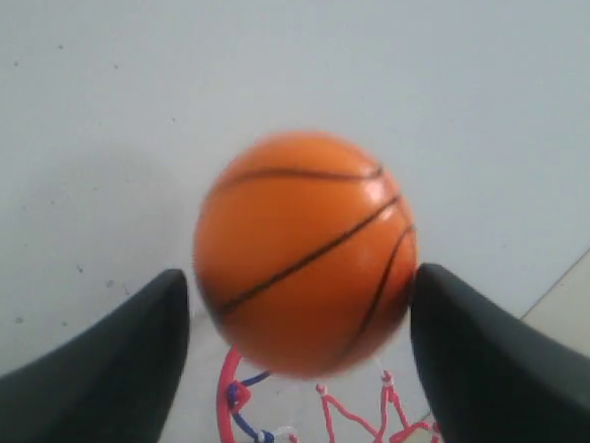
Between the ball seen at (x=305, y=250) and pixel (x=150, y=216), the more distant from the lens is pixel (x=150, y=216).
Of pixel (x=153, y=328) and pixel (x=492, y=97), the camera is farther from pixel (x=492, y=97).
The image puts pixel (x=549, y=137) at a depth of twenty-nine centimetres.
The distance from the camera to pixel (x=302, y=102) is eighteen centimetres.
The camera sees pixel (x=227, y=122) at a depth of seventeen centimetres.
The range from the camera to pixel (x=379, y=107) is twenty-one centimetres.
